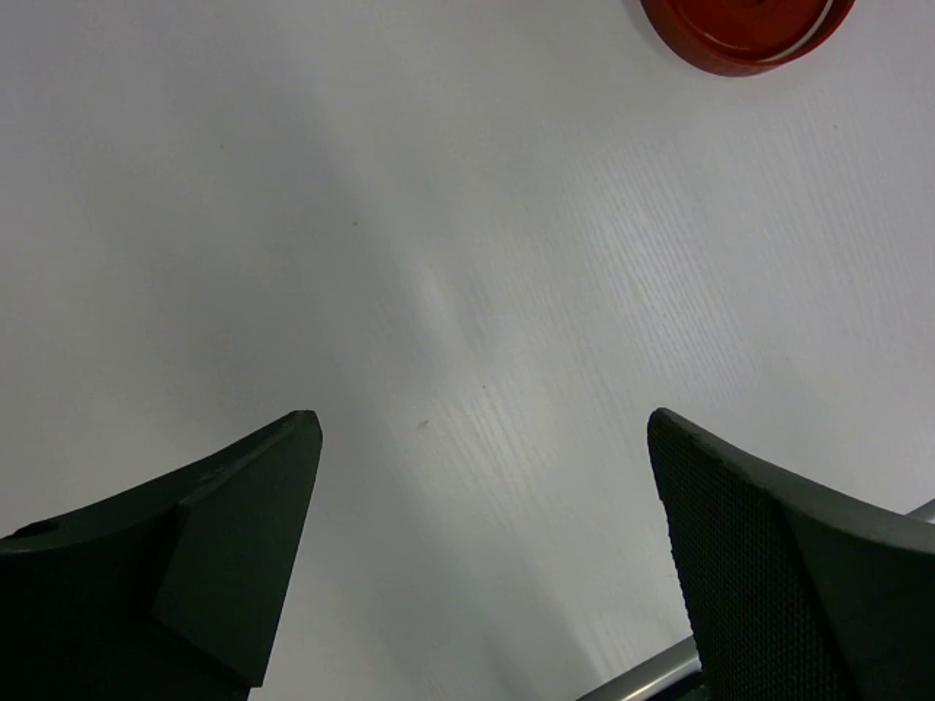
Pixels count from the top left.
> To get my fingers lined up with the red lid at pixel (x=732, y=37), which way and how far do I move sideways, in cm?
12.8 centimeters right
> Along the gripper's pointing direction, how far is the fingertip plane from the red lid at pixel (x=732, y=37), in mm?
~228 millimeters
